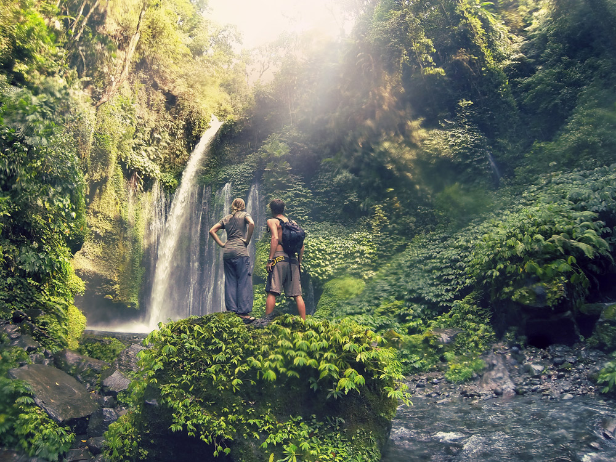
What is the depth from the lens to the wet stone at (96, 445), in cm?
530.5
